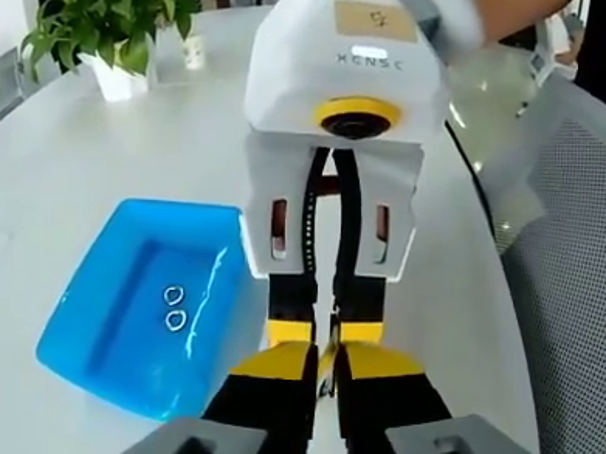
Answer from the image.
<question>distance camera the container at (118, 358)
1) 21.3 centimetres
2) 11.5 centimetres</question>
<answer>1) 21.3 centimetres</answer>
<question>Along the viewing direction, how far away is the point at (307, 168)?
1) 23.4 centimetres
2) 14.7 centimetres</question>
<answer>2) 14.7 centimetres</answer>
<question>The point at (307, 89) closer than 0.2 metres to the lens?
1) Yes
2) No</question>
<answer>1) Yes</answer>
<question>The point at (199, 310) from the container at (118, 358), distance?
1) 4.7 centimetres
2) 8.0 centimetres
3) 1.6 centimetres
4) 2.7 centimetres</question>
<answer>2) 8.0 centimetres</answer>
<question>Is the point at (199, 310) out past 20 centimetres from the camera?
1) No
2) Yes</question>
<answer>2) Yes</answer>
